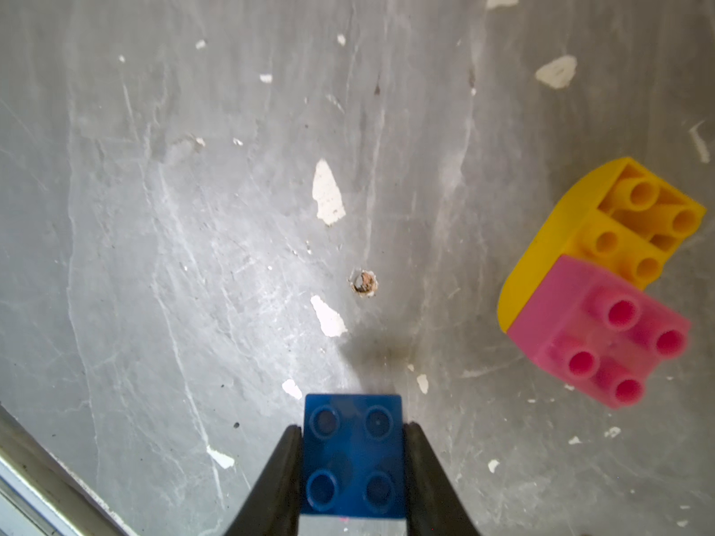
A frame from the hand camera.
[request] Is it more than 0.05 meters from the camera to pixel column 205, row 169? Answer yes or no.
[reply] Yes
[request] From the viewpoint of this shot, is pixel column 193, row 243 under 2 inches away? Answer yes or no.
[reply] No
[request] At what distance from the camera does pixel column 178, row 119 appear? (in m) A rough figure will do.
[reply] Somewhere near 0.11 meters.
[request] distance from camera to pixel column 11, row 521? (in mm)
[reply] Roughly 161 millimeters from the viewpoint.
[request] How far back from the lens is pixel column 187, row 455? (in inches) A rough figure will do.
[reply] It's roughly 6 inches from the lens.
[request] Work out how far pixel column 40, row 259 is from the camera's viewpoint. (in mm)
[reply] It's 129 millimeters away.
